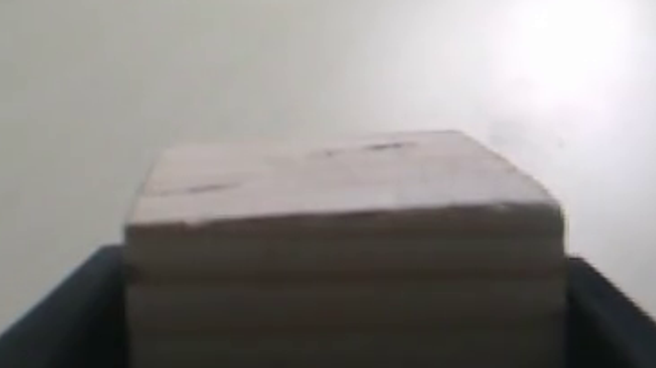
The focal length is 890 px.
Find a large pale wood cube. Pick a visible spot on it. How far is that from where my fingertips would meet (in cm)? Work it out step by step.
Where the fingertips would meet: at (353, 315), depth ≈ 12.0 cm
Large pale wood cube: at (347, 307), depth ≈ 10.0 cm
Ahead = object depth - fingertip depth = 10.0 - 12.0 = -2.0 cm
Right of the fingertips ≈ -0.1 cm
Down from the fingertips ≈ -0.6 cm
Total distance = √(ahead² + right² + down²) = √((-2.0)² + (-0.1)² + (-0.6)²) = 2.1 cm
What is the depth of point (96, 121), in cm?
47.5
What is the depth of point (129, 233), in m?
0.10
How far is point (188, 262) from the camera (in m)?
0.10
